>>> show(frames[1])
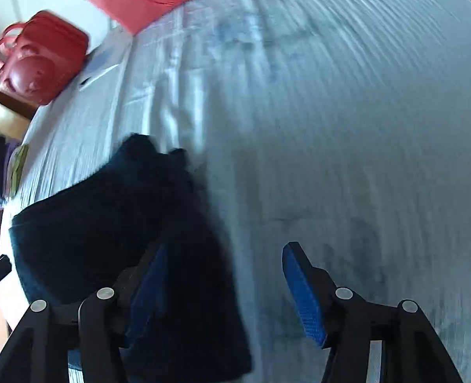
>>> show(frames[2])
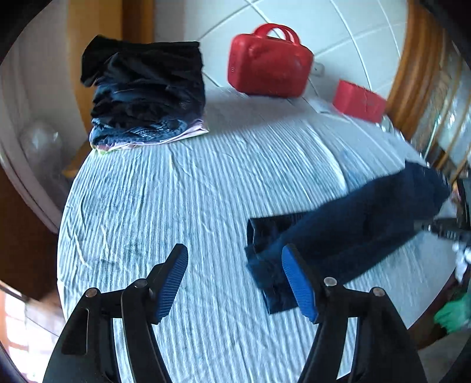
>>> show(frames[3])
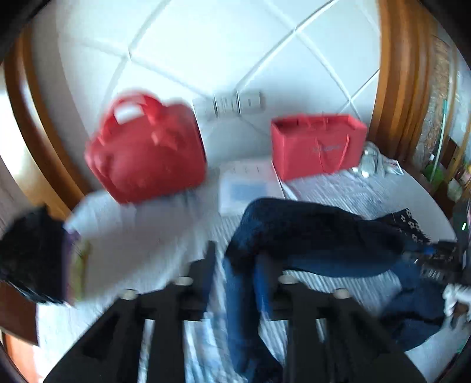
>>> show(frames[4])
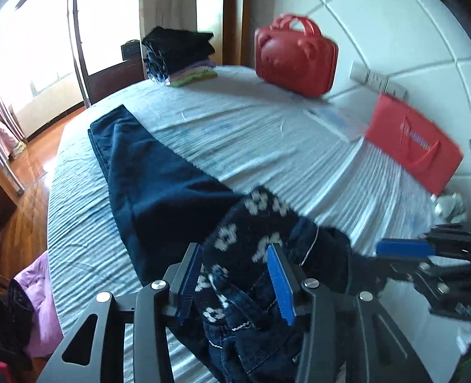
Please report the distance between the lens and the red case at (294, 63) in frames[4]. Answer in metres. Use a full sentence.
As far as I can tell, the red case at (294, 63) in frames[4] is 0.487 m from the camera.
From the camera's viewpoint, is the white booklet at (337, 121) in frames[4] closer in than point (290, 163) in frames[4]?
no
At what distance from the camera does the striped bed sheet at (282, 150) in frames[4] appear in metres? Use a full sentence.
The picture puts the striped bed sheet at (282, 150) in frames[4] at a depth of 0.368 m.
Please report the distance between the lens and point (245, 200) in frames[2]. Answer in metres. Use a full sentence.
Along the camera's viewing axis, point (245, 200) in frames[2] is 0.262 m out.
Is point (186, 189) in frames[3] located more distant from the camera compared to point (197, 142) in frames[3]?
yes
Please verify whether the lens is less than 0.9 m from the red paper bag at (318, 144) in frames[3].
yes
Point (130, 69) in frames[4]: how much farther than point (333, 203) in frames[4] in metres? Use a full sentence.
Compared with point (333, 203) in frames[4], point (130, 69) in frames[4] is farther from the lens by 1.083 m.
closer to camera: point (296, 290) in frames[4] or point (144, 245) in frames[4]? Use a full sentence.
Between point (296, 290) in frames[4] and point (144, 245) in frames[4], the one more in the foreground is point (296, 290) in frames[4].
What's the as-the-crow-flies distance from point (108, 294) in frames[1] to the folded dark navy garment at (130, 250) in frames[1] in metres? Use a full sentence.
The distance from point (108, 294) in frames[1] to the folded dark navy garment at (130, 250) in frames[1] is 0.102 m.
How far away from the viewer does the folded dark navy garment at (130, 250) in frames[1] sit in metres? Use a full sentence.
Seen from the camera, the folded dark navy garment at (130, 250) in frames[1] lies at a depth of 0.168 m.
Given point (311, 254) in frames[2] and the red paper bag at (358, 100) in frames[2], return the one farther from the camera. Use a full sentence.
Seen from the camera, of point (311, 254) in frames[2] and the red paper bag at (358, 100) in frames[2] the further one is the red paper bag at (358, 100) in frames[2].
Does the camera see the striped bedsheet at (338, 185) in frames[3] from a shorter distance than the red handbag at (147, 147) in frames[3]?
no
